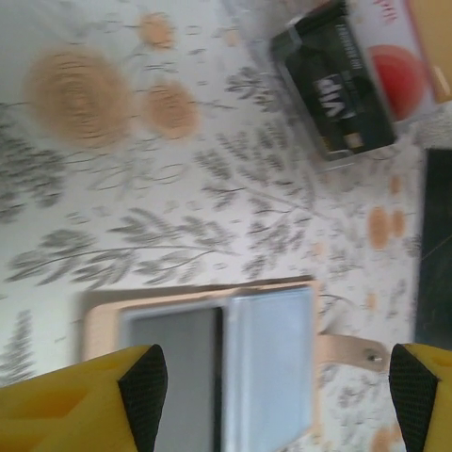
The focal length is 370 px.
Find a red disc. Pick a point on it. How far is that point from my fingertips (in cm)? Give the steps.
Where the fingertips would meet: at (279, 360), depth: about 9.4 cm
Red disc: at (396, 66), depth: about 22.2 cm
Forward = object depth - fingertip depth = 22.2 - 9.4 = 12.8 cm
Right of the fingertips: about 7.4 cm
Down from the fingertips: about -13.2 cm
Distance = sqrt(forward^2 + right^2 + down^2) = sqrt(12.8^2 + 7.4^2 + (-13.2)^2) = 19.8 cm
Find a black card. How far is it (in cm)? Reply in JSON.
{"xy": [340, 89], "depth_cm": 22.3}
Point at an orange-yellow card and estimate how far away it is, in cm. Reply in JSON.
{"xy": [448, 42], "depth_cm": 21.1}
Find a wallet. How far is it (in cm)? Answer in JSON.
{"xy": [261, 358], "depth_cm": 21.4}
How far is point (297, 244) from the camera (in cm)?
25.3
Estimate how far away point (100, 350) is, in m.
0.150
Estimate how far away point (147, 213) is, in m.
0.174
